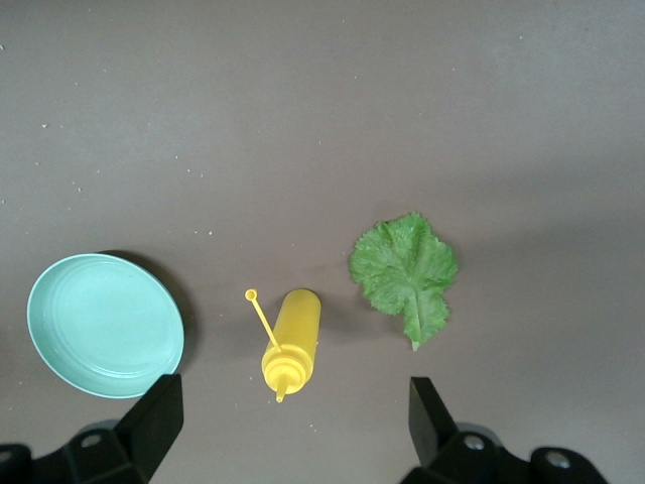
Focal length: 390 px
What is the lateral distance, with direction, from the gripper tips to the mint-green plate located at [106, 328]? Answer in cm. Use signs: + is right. -27.1
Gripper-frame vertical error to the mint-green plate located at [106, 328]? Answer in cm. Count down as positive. +8.9
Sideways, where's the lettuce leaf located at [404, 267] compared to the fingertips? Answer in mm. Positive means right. +106
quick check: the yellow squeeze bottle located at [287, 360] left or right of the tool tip left
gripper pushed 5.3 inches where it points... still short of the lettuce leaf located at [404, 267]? yes
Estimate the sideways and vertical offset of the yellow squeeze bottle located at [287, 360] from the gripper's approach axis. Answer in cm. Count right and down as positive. (-2.0, +6.2)
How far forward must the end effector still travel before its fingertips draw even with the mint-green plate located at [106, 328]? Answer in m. 0.335
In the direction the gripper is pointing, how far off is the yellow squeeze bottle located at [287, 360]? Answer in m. 0.170
